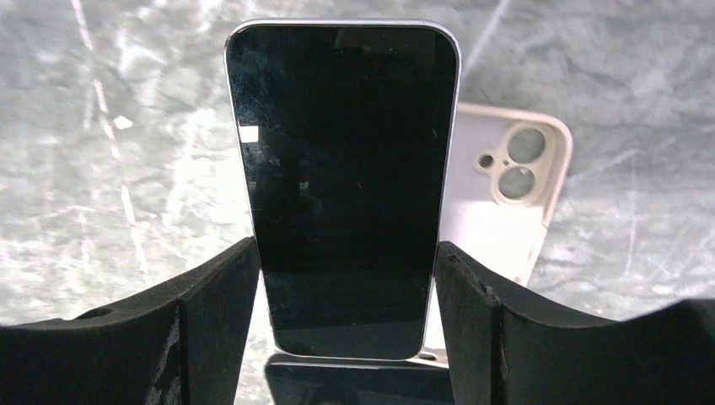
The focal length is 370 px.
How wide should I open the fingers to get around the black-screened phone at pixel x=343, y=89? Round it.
I'd say 7 cm.
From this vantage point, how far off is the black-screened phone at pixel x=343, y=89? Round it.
Maybe 11 cm.
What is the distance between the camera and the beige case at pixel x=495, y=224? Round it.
Close to 18 cm.
